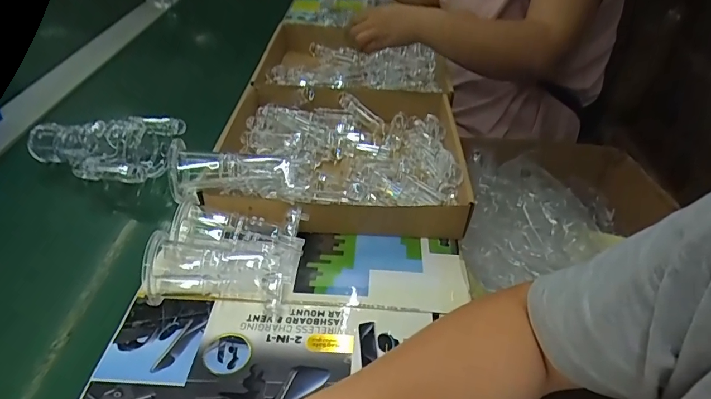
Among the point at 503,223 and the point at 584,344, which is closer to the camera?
the point at 584,344

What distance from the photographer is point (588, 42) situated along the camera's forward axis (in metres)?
0.76

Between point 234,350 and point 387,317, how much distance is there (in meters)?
0.15

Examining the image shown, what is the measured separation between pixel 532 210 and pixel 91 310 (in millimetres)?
690

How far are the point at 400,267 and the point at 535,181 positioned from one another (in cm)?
42.6

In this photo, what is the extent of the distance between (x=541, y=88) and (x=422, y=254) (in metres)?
0.50

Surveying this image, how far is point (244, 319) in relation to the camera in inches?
16.95

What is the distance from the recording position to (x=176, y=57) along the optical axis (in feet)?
4.47

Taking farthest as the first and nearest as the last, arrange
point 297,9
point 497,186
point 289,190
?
point 297,9 → point 497,186 → point 289,190

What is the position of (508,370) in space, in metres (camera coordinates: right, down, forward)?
(0.114, 0.127, 0.331)

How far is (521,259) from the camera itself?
2.205 feet

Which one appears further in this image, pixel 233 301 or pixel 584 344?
pixel 233 301

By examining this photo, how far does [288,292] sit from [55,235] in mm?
344

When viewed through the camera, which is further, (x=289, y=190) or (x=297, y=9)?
(x=297, y=9)

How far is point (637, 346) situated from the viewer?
0.938 feet

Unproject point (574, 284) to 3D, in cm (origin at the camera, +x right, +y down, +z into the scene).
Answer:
(16.5, 6.4, 33.5)

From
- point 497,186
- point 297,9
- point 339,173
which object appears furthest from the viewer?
point 297,9

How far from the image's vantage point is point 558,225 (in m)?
0.72

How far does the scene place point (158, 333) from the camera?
0.42 metres

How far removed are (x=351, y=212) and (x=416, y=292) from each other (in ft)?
0.36

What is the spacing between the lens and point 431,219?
49.6 cm

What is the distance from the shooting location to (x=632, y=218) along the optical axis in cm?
81.9

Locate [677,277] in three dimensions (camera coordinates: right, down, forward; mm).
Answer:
(178, 43, 246)
